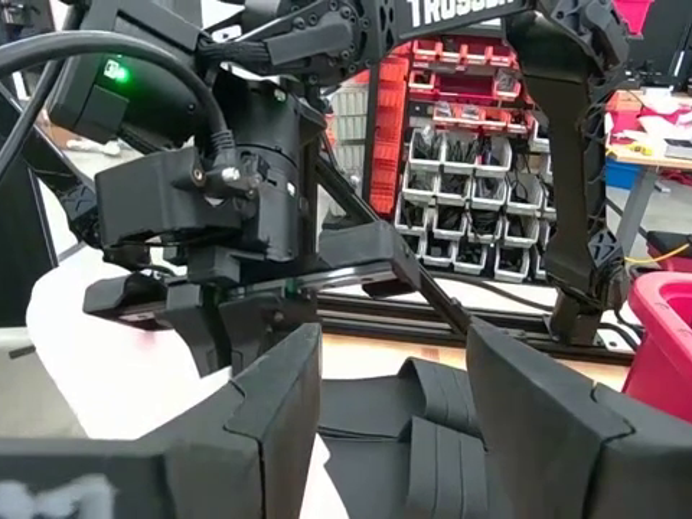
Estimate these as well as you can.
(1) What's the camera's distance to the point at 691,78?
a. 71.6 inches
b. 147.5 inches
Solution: b. 147.5 inches
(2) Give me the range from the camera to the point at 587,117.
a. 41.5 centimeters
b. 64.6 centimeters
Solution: a. 41.5 centimeters
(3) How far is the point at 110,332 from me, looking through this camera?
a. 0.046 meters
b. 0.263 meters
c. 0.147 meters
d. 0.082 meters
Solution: b. 0.263 meters
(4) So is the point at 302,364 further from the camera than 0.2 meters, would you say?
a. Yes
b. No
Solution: b. No
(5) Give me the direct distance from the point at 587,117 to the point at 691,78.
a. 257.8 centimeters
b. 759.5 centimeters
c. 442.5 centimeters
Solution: c. 442.5 centimeters
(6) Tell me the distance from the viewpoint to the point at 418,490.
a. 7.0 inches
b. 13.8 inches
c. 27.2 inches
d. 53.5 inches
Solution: b. 13.8 inches
